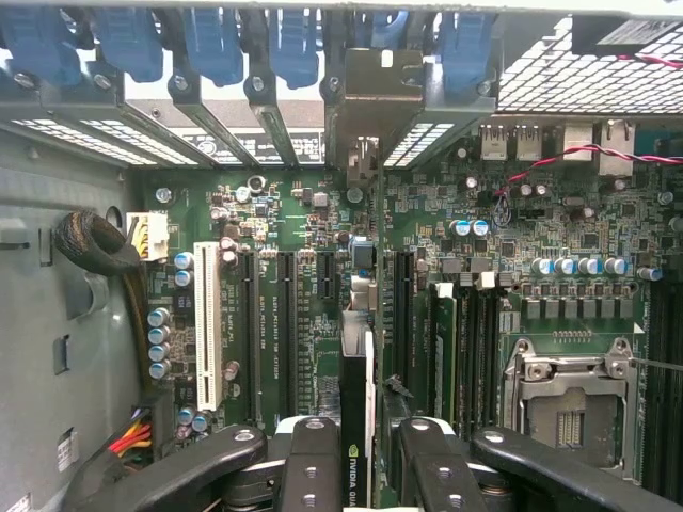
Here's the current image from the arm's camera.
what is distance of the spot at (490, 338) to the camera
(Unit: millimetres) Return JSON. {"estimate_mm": 227}
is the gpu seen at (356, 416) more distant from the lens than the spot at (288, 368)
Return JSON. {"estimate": false}
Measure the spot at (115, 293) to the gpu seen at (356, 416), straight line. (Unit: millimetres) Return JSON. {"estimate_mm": 144}
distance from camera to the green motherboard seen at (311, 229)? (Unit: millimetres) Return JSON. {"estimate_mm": 223}
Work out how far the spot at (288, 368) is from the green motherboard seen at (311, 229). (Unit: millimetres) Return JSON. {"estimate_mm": 75}
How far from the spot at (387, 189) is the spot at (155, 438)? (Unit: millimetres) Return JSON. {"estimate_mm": 171}
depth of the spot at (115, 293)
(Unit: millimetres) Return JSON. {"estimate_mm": 205}
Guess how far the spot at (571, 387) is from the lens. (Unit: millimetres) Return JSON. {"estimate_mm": 229}
